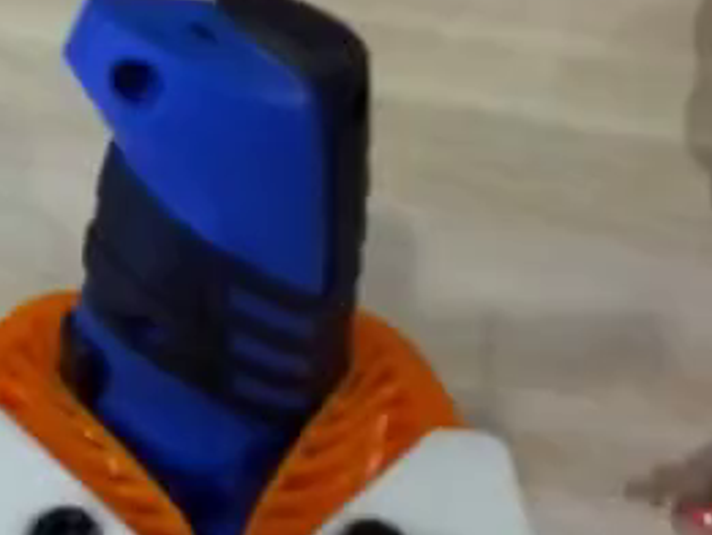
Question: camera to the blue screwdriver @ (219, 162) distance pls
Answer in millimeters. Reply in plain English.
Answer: It's roughly 151 mm from the lens.

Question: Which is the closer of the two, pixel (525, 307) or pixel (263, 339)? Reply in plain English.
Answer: It's pixel (263, 339).

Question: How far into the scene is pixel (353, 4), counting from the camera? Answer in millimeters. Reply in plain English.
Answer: The camera is 505 mm from pixel (353, 4).

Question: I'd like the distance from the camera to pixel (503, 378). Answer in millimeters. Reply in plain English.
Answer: About 489 mm from the camera.

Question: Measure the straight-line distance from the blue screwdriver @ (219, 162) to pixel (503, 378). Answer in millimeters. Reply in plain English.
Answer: Approximately 356 mm.

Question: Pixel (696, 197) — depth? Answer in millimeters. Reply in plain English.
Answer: The depth is 512 mm.

